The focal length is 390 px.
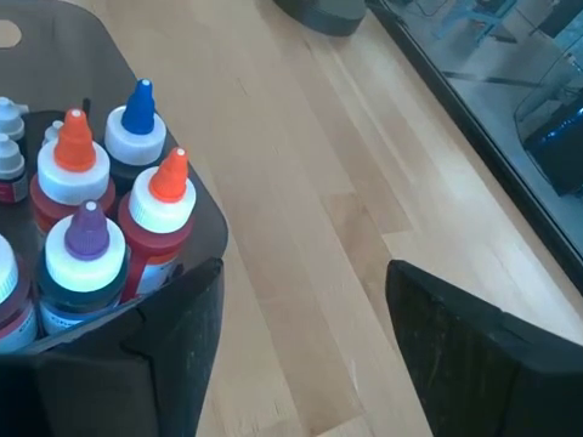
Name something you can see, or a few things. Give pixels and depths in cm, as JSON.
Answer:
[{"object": "tray", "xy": [64, 71], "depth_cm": 25.8}, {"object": "food coloring bottles", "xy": [64, 193], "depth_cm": 14.7}]

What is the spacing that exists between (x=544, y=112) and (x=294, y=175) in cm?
259.6

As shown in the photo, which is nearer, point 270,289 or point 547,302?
point 270,289

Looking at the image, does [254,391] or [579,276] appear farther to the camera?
[579,276]

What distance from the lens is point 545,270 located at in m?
0.454

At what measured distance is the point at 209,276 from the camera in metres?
0.094

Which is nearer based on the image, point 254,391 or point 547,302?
point 254,391

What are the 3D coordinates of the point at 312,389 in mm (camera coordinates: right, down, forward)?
(13, 110, 256)

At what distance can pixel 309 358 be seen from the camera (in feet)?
0.876

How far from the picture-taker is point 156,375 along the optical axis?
0.060 metres

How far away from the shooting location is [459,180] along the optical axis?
48.7 cm

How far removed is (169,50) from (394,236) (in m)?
0.283

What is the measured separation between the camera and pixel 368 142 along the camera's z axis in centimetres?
44.9

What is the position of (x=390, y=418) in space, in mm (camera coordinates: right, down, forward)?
(65, 131, 263)

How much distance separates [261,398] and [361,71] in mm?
446

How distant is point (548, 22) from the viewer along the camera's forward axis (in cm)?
240.0

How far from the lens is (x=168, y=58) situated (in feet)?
1.246

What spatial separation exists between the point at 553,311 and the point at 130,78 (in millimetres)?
440
